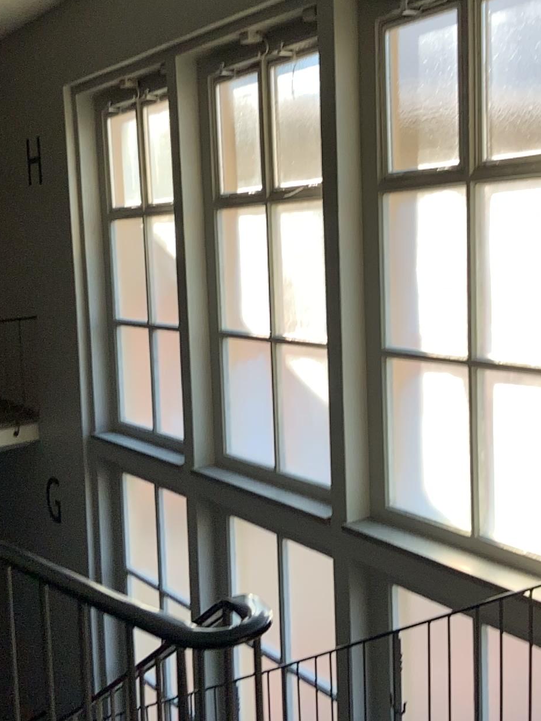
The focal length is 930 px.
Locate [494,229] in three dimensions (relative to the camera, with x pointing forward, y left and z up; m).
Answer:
(4.13, -1.00, 0.59)

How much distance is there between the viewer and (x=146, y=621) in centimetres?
158

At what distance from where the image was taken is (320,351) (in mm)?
4991

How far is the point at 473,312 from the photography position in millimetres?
4210

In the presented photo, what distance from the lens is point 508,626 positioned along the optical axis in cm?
398

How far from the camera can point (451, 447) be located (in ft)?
14.5

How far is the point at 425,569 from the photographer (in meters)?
4.41

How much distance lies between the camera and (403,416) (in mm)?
4749

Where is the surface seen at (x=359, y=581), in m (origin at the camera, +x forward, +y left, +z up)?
(4.96, -0.47, -1.17)

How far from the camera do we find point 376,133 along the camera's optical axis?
15.4 feet

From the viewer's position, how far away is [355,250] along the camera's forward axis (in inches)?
189

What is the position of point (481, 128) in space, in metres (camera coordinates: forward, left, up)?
(4.08, -0.94, 1.03)
